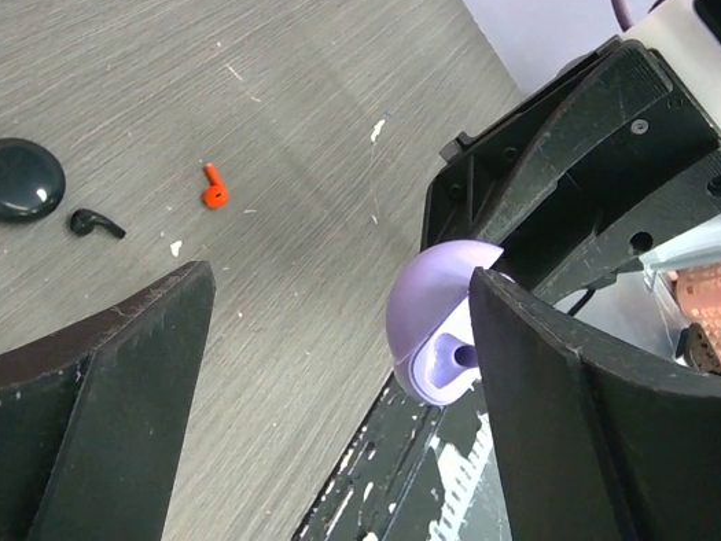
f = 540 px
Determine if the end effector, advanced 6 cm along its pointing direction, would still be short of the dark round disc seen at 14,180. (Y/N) Y
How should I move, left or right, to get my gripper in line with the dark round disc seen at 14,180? I'm going with left.
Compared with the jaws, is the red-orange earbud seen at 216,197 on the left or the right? Left, judging by the image.
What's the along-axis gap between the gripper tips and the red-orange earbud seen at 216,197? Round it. Something like 17 cm.
